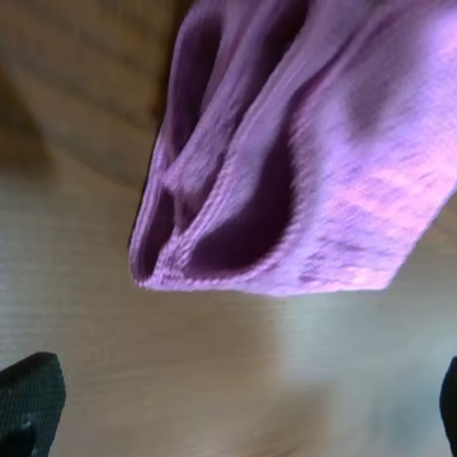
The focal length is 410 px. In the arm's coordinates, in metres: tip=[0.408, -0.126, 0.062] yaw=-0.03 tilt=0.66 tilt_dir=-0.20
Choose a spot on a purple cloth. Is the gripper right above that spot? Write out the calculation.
Purple cloth: pixel (342, 97)
Where the gripper would land: (125, 242)
Offset right in the picture ≈ 0.050 m
Offset up in the picture ≈ 0.052 m
Picture right, in the arm's axes = (cos(yaw), sin(yaw)) = (cos(-0.03), sin(-0.03)) = (1.000, -0.030)
Picture up, in the arm's axes = (-sin(yaw), cos(yaw)) = (0.030, 1.000)
Move = offset right * picture right + offset up * picture up = 0.050 * (1.000, -0.030) + 0.052 * (0.030, 1.000) = (0.052, 0.050) m
Target = tip + move = (0.408, -0.126) + (0.052, 0.050) = (0.460, -0.076) m
Length of the move = sqrt(0.052^2 + 0.050^2) = 0.072 m
Lined up (within 0.02 m)? 0.072 >= 0.02, so no
